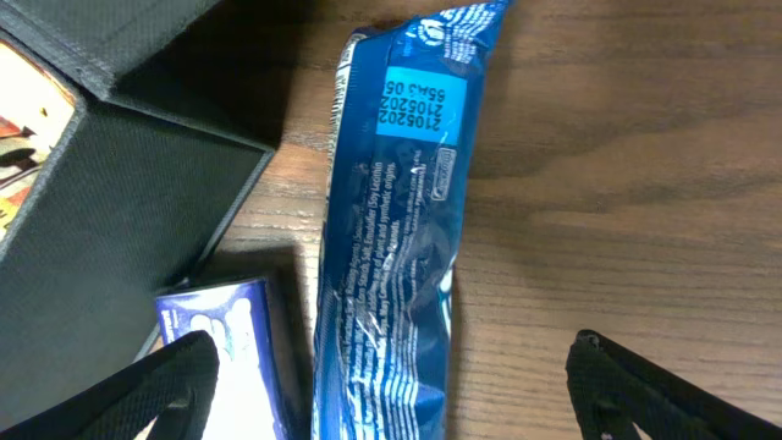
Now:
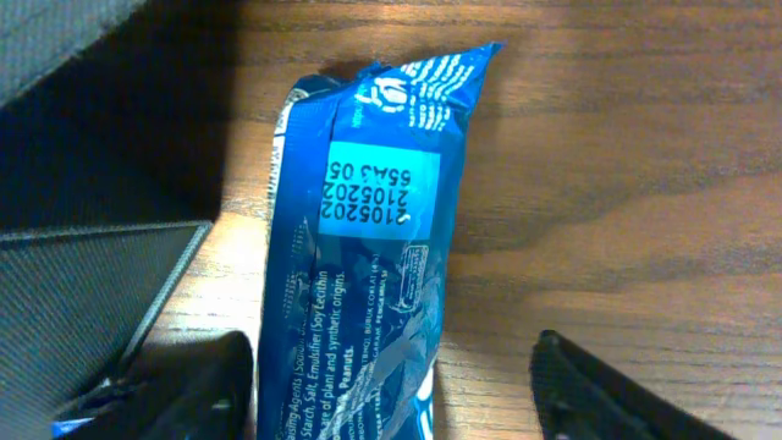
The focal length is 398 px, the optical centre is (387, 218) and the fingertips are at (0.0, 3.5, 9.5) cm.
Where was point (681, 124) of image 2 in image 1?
[662, 74]
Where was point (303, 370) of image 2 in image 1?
[361, 237]
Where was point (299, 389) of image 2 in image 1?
[358, 251]
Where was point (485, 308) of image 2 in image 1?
[496, 224]
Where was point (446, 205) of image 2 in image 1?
[470, 122]
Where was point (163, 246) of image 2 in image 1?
[237, 164]
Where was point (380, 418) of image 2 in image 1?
[415, 283]
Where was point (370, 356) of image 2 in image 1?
[410, 229]
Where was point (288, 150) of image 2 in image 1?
[355, 73]
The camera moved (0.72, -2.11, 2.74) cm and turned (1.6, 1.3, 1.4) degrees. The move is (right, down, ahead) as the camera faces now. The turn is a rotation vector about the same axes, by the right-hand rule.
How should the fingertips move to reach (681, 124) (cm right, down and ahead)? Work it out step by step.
Match in image 1: (662, 74)
Lens distortion: small
With the camera's turn undone = (662, 74) rotated by (-1.6, -1.3, -1.4) degrees = (643, 82)
Disparity in y = 82 - 124 = -42 px
Pixels from centre = 82 - 218 = -136 px
Depth = (focal length · move down - pixels from centre · move ahead) / disparity = (398 · (-2.11) - (-136) · 2.74) / (-42) = (-839.78 - (-372.64)) / (-42) = -467.14 / (-42) = 11.1 cm
Right of the camera = (x - centre x) · depth / focal length = (681 - 387) · 11.1 / 398 = 8.2 cm
Down from the camera = (y - centre y) · depth / focal length = (124 - 218) · 11.1 / 398 = -2.6 cm
From the fingertips = (right, down, depth) - fingertips = (8.2, -2.6, 11.1) - (0.0, 3.5, 9.5) = (8.2, -6.1, 1.6) cm
Is that point where the fingertips would close? no
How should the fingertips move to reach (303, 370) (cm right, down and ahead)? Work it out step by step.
Match in image 1: (361, 237)
Lens distortion: small
With the camera's turn undone = (361, 237) rotated by (-1.6, -1.3, -1.4) degrees = (352, 249)
Disparity in y = 249 - 370 = -121 px
Pixels from centre = 249 - 218 = 31 px
Depth = (focal length · move down - pixels from centre · move ahead) / disparity = (398 · (-2.11) - 31 · 2.74) / (-121) = (-839.78 - 84.94) / (-121) = -924.72 / (-121) = 7.6 cm
Right of the camera = (x - centre x) · depth / focal length = (303 - 387) · 7.6 / 398 = -1.6 cm
Down from the camera = (y - centre y) · depth / focal length = (370 - 218) · 7.6 / 398 = 2.9 cm
From the fingertips = (right, down, depth) - fingertips = (-1.6, 2.9, 7.6) - (0.0, 3.5, 9.5) = (-1.6, -0.6, -1.9) cm
Is that point where the fingertips would close? maybe
